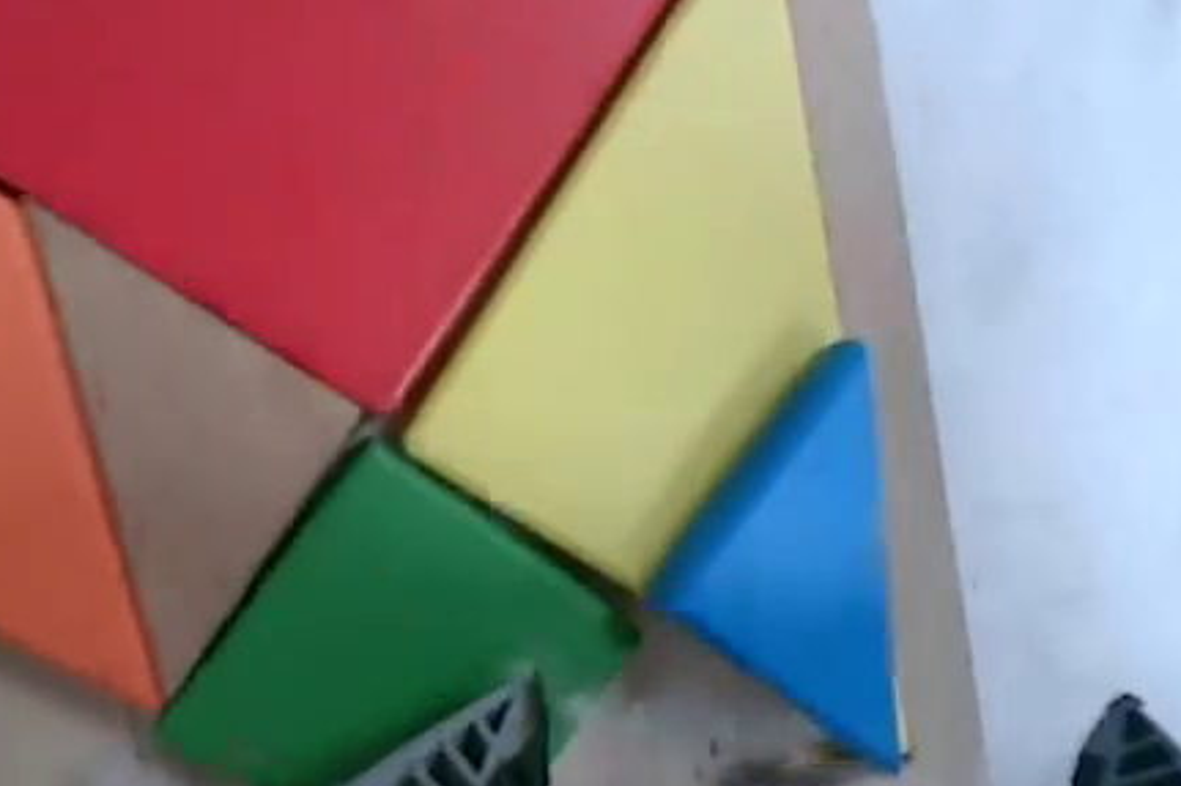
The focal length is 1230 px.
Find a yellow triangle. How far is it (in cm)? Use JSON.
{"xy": [623, 365], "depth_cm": 12.9}
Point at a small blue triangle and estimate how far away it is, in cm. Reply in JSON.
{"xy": [801, 560], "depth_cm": 13.1}
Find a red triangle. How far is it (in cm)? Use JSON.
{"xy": [294, 91], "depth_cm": 11.7}
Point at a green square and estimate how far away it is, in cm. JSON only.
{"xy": [387, 636], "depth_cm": 12.6}
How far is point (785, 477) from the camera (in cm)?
12.9
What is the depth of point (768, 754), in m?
0.144
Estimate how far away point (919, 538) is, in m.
0.142
